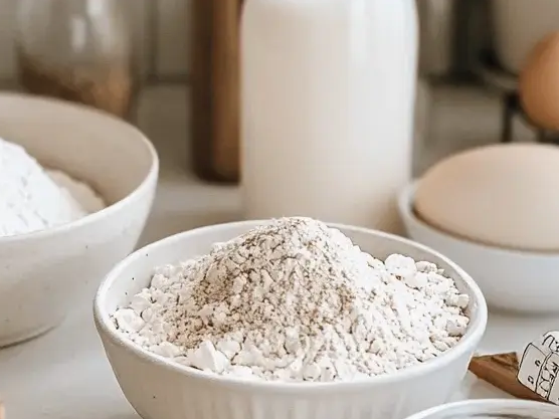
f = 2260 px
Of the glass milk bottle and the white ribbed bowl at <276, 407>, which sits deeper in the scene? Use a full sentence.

As for the glass milk bottle and the white ribbed bowl at <276, 407>, the farther away is the glass milk bottle.

